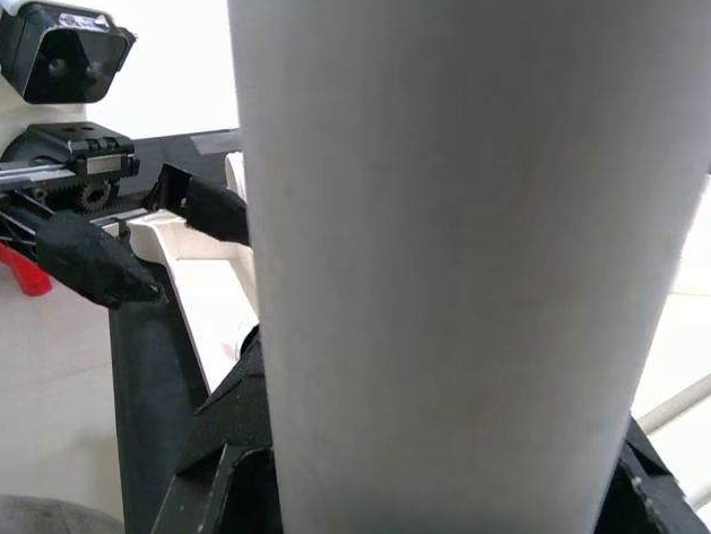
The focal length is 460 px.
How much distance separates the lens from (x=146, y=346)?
264mm

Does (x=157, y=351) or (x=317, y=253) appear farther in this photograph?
(x=157, y=351)

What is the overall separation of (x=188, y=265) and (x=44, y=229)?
111mm

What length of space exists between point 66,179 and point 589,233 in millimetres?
218

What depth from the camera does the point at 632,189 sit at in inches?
1.67

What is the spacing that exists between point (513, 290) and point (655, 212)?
15mm

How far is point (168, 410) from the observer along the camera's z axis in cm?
24.1

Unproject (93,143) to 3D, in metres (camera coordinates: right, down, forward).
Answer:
(-0.118, -0.056, 0.207)

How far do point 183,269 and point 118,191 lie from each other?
0.210 ft

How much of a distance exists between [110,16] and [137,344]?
16.8cm

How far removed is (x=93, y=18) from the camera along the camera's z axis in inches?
7.54

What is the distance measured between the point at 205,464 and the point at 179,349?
0.221 m

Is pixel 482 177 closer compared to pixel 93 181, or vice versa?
pixel 482 177

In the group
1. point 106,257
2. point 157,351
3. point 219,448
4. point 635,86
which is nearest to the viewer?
point 635,86

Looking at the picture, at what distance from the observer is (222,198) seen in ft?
0.824

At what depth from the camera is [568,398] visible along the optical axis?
51 millimetres

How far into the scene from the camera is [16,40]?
0.578 feet

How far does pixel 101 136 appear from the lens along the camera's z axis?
212 mm

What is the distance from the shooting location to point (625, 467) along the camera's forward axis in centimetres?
6.5

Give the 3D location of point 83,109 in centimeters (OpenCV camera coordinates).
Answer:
(-12.6, -7.3, 21.1)

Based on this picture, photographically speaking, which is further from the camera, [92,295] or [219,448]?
[92,295]

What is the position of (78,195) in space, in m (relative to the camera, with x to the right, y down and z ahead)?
(-0.126, -0.033, 0.208)

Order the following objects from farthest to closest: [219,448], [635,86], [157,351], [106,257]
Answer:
1. [157,351]
2. [106,257]
3. [219,448]
4. [635,86]
